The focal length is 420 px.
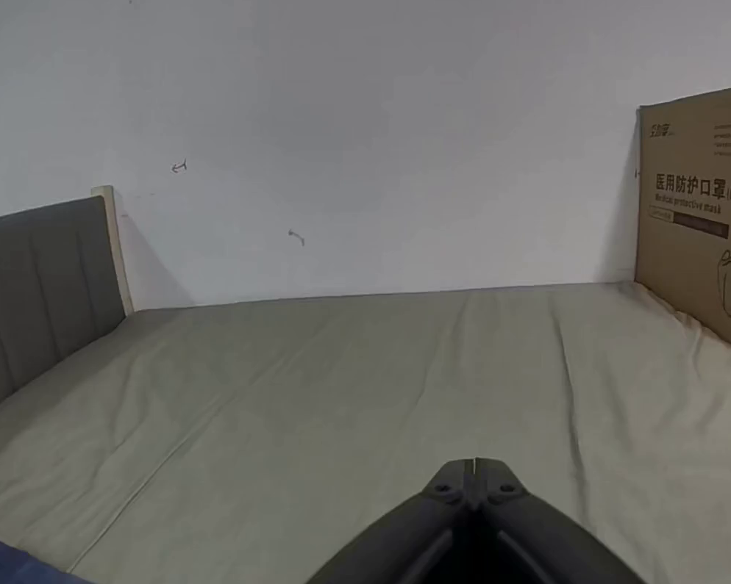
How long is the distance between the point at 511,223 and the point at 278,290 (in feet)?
2.117

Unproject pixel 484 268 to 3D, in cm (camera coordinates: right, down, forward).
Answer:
(30.5, -6.2, 104.8)

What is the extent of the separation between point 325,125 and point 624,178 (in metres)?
0.794

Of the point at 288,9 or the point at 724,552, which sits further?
the point at 288,9

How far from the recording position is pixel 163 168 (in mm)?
1095

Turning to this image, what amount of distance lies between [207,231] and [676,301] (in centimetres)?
121.9

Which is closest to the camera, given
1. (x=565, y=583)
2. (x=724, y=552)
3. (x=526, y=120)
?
(x=565, y=583)

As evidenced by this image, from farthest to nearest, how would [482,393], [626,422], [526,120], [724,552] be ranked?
[526,120], [482,393], [626,422], [724,552]

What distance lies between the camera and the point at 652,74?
0.823 meters

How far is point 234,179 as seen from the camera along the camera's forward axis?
1076 mm

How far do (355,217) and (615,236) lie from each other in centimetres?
69.9

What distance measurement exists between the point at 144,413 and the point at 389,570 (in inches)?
25.99

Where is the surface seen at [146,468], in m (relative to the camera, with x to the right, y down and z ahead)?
(-0.291, 0.217, 0.471)

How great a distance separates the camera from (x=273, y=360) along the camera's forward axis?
756 mm

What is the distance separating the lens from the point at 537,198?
97.9 cm

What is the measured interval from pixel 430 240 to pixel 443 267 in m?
0.077

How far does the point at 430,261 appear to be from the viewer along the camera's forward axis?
106.4 centimetres

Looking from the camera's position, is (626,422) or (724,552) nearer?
(724,552)

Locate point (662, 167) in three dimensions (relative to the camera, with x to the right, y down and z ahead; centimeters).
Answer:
(70.0, -31.4, 80.0)

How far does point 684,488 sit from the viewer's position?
11.88 inches

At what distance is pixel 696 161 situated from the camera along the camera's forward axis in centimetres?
65.5

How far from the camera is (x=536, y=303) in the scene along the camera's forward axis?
0.889 metres

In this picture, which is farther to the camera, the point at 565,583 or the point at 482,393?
the point at 482,393
